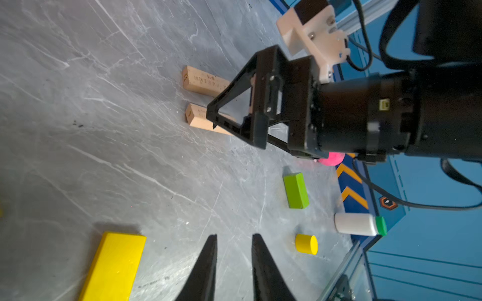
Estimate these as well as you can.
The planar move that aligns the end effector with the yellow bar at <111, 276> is 9 cm to the left and 5 cm down.
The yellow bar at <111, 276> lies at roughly 13 cm from the camera.
